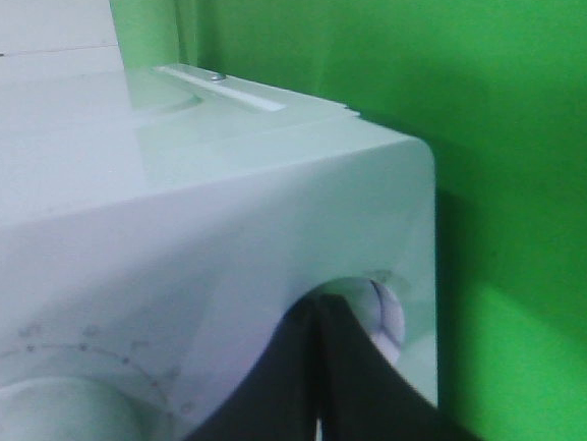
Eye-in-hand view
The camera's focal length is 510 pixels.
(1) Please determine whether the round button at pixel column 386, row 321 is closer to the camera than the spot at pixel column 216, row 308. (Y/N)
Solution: N.
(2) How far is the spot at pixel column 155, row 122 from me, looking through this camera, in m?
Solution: ~0.147 m.
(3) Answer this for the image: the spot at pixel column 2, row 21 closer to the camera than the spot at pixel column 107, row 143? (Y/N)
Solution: N.
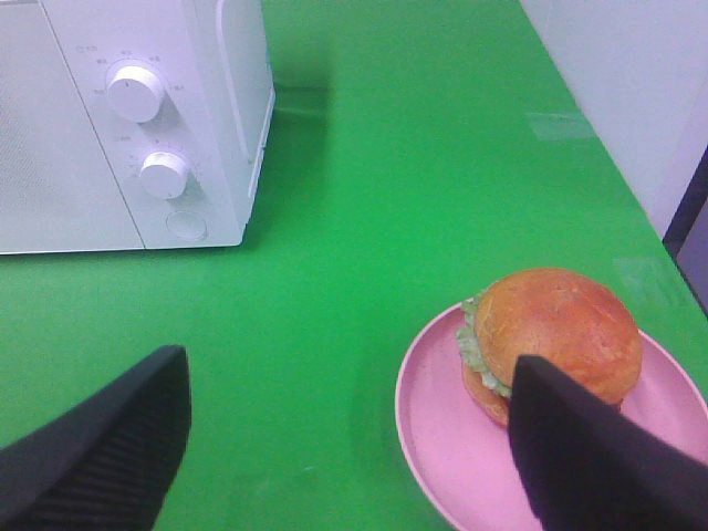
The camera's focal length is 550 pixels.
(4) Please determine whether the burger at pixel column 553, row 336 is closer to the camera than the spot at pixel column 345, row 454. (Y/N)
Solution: Y.
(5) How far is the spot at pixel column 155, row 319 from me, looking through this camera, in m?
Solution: ~0.476 m.
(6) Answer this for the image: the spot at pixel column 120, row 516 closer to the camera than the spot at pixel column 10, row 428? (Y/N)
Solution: Y.
